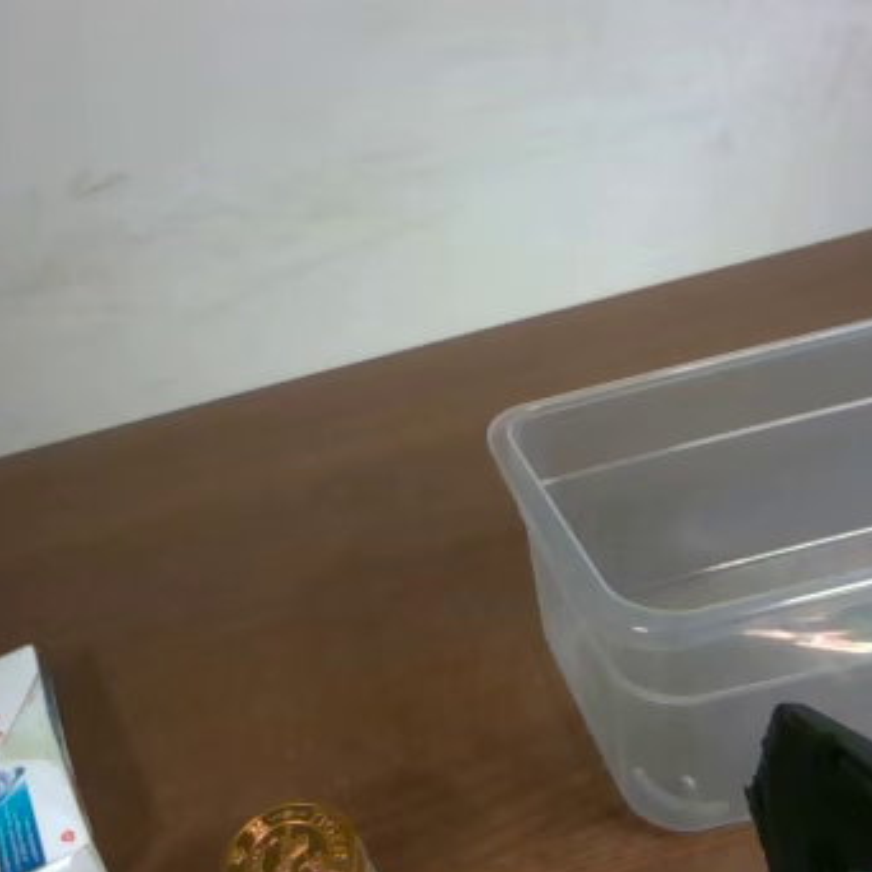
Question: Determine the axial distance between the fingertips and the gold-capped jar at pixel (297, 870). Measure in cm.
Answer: 7.8 centimeters

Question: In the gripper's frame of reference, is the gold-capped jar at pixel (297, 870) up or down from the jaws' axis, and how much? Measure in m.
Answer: 0.121 meters down

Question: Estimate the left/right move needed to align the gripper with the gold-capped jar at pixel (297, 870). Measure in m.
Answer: 0.017 meters left

